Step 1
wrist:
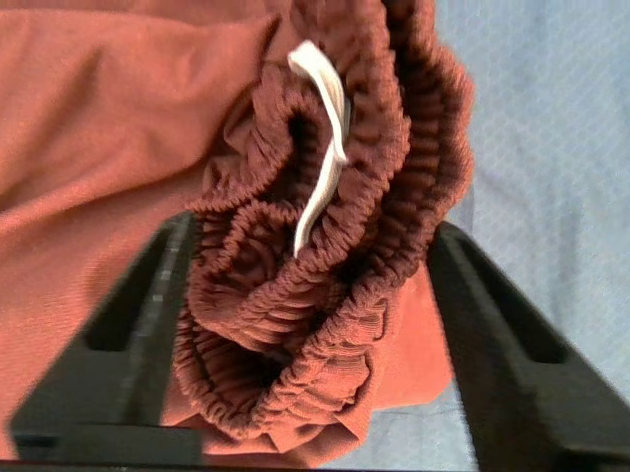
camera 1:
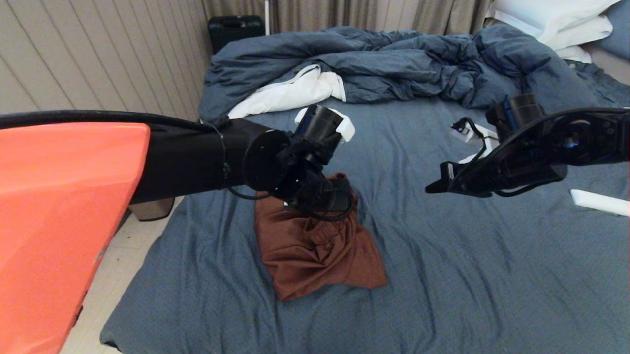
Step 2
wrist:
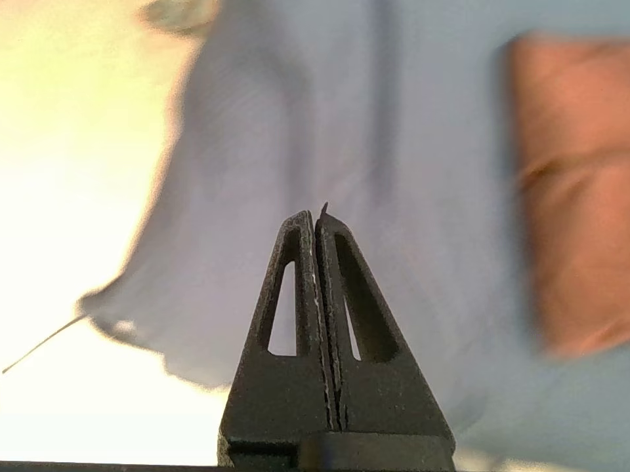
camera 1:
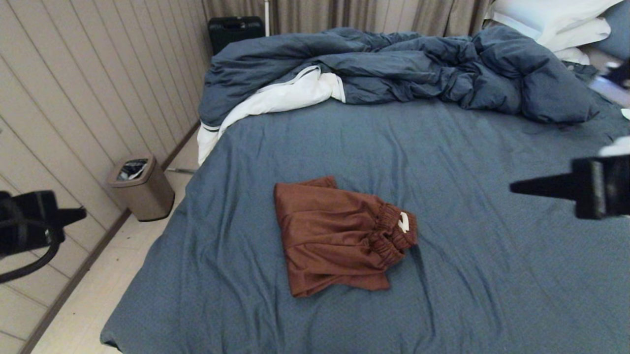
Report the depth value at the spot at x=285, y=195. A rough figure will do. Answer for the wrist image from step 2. 351 millimeters from the camera.
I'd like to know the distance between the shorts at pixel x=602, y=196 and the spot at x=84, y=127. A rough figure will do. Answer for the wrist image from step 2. Best guess: 953 millimeters.
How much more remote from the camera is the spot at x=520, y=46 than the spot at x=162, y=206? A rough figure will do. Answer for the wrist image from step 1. Something like 97 millimeters.
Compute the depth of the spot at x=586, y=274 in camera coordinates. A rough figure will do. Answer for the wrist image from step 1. Approximately 314 millimeters.
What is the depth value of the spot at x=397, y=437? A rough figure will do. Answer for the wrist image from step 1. About 281 millimeters from the camera.
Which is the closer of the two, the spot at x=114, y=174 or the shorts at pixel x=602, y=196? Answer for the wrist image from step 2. The shorts at pixel x=602, y=196 are the nearer one.
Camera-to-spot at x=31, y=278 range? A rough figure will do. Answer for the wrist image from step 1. Close to 150 millimeters.
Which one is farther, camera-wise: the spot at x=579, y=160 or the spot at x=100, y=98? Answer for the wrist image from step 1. The spot at x=579, y=160, I'd say.
